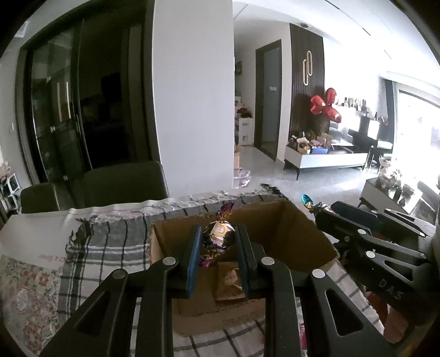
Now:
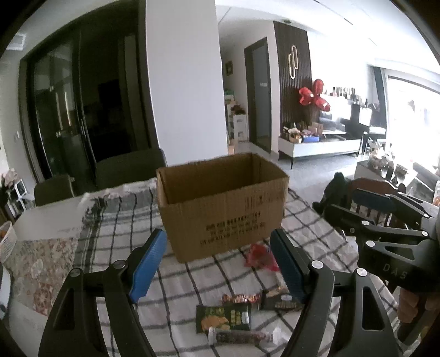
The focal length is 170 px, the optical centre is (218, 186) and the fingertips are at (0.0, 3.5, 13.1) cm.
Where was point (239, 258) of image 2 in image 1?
[256, 333]
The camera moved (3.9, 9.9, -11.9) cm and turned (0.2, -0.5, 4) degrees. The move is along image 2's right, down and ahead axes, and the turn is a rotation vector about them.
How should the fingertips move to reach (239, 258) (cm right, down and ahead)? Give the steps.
Match in image 1: (256, 333)
Lens distortion: too large to triangulate
Estimated depth ≈ 31.7 cm
Right of the camera ≈ 4.4 cm
Down from the camera ≈ 14.5 cm
Offset = (right, down, depth) − fingertips = (4.4, 14.5, 31.7) − (0.0, 3.5, 13.1) = (4.4, 11.0, 18.6) cm
If I closed now, would that point be between the fingertips? no
